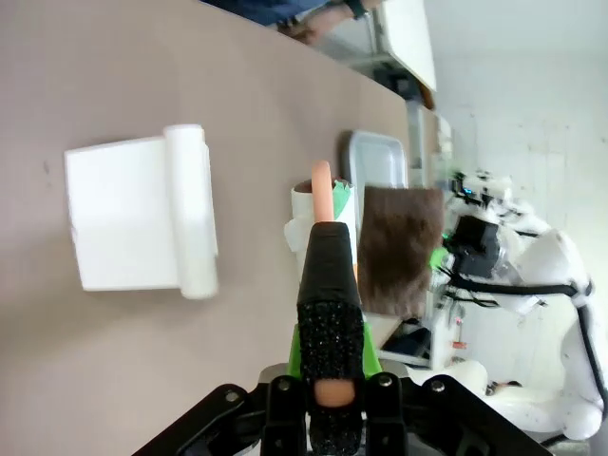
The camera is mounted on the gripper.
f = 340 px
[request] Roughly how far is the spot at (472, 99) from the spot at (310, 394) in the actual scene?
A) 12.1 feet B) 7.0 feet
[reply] A)
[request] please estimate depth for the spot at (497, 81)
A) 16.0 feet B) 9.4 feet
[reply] B)
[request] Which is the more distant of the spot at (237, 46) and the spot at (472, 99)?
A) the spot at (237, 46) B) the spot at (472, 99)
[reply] B)
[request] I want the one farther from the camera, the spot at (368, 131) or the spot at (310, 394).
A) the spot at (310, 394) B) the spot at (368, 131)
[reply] B)
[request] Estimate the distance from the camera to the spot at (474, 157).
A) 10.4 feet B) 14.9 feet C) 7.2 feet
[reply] A)
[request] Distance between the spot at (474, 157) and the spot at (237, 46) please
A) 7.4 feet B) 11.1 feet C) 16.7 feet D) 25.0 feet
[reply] B)
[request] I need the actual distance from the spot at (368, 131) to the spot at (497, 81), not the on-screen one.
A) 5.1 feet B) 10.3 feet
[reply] B)
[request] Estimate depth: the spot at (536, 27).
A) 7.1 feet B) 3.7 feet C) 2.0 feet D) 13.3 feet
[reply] A)
